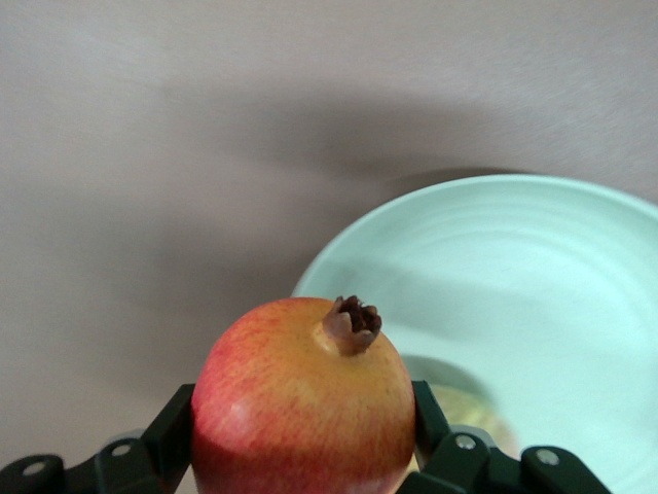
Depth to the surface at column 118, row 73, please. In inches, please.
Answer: Roughly 9.2 in from the viewpoint.
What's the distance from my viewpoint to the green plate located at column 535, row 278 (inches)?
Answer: About 7.8 in.
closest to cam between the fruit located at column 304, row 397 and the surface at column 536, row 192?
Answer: That would be the fruit located at column 304, row 397.
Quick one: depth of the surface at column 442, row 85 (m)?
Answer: 0.188 m.
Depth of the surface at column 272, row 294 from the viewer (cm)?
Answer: Around 24.7 cm.
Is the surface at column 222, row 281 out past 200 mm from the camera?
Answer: yes
